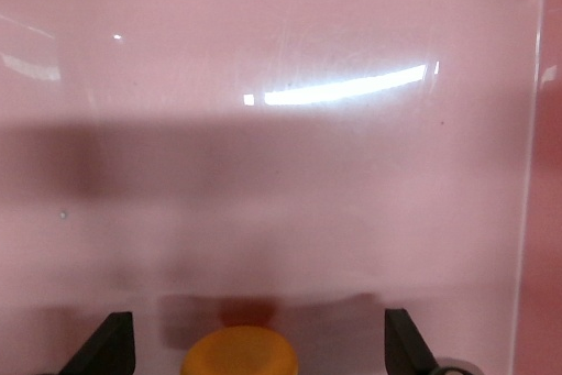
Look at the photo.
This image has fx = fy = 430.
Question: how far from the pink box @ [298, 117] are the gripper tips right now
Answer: The pink box @ [298, 117] is 3.1 in away.

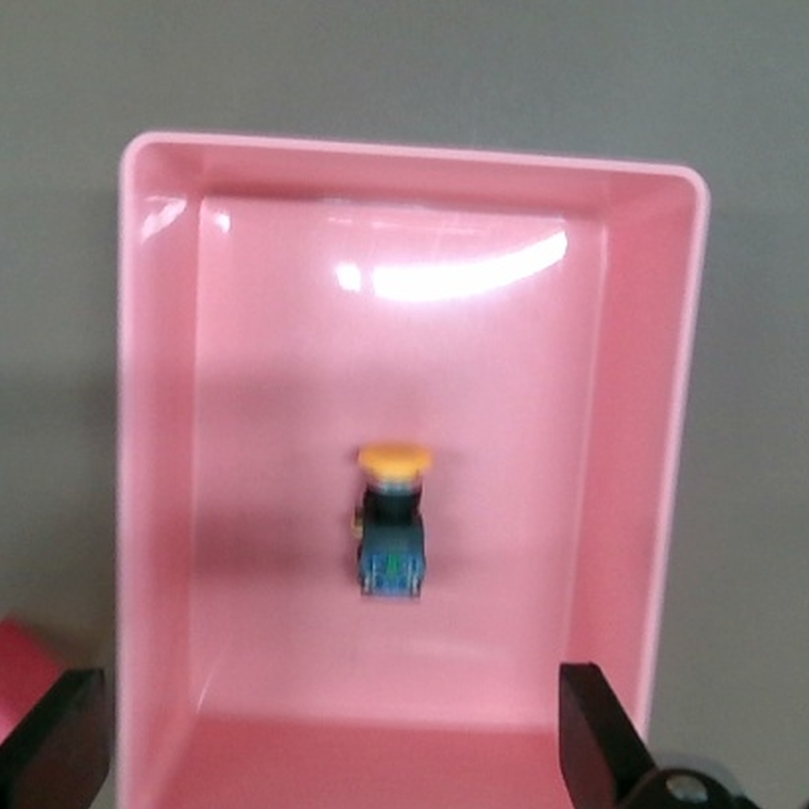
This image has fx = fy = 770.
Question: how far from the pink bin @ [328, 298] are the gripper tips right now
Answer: The pink bin @ [328, 298] is 10.8 in away.

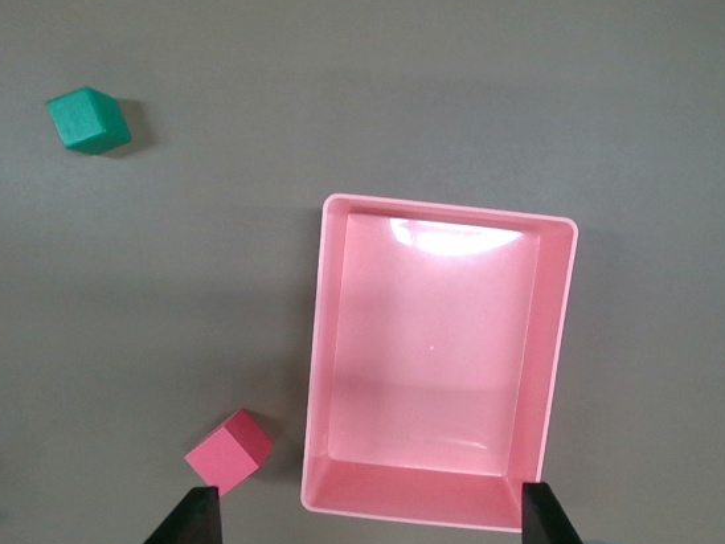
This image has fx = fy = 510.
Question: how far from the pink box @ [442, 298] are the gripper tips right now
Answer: The pink box @ [442, 298] is 17.0 in away.

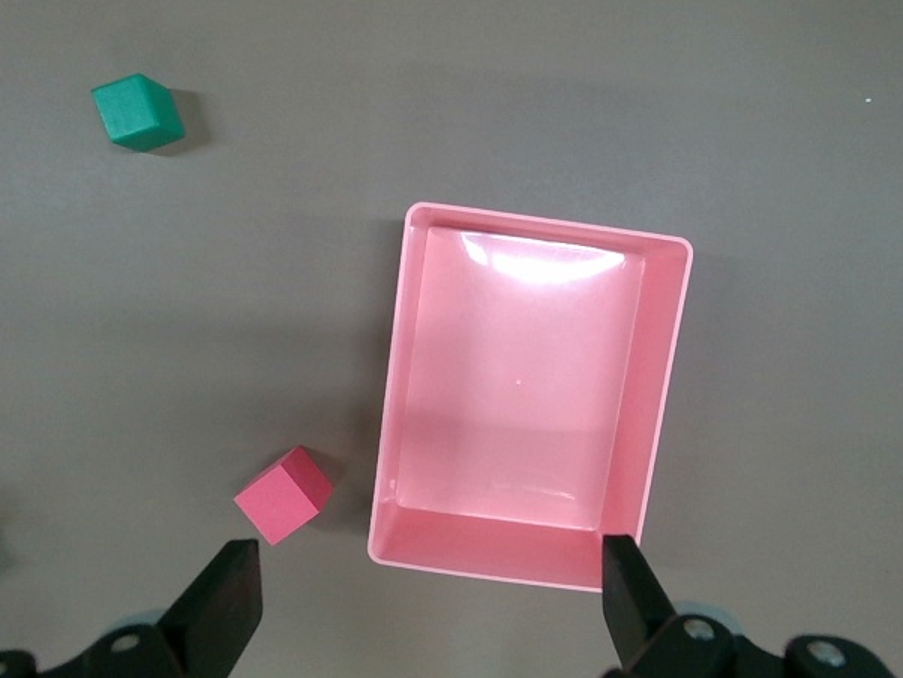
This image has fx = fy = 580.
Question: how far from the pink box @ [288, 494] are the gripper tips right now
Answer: The pink box @ [288, 494] is 17.0 in away.

